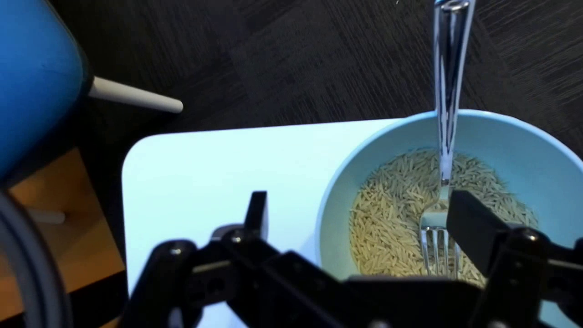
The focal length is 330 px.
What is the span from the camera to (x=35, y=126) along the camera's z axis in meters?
0.686

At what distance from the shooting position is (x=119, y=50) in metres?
1.104

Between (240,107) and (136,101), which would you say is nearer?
(136,101)

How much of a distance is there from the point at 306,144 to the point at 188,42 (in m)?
0.916

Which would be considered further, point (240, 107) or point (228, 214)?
point (240, 107)

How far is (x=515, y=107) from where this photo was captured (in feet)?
2.702

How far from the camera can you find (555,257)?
0.111 metres

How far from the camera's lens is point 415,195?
0.223 m

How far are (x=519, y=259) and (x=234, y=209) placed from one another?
8.96 inches

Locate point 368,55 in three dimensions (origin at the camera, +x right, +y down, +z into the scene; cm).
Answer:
(20.2, -29.8, 91.3)

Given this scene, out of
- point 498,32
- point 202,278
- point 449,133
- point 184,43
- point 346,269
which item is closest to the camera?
point 202,278

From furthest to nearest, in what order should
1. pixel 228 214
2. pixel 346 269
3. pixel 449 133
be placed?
pixel 228 214
pixel 346 269
pixel 449 133

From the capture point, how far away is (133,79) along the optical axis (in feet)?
3.582

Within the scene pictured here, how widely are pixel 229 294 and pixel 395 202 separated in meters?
0.141

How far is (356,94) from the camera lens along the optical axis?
0.920 meters

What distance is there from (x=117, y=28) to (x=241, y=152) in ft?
3.512

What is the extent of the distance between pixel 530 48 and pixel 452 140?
32.96 inches

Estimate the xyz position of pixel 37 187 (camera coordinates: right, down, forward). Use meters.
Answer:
(-0.914, 0.080, 1.190)

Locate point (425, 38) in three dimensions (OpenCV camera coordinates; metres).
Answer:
(0.345, -0.333, 0.877)

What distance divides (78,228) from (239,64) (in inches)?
31.08

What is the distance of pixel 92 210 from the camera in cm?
113.4

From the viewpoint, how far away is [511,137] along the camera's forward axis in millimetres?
197

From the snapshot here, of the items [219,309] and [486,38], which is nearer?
[219,309]
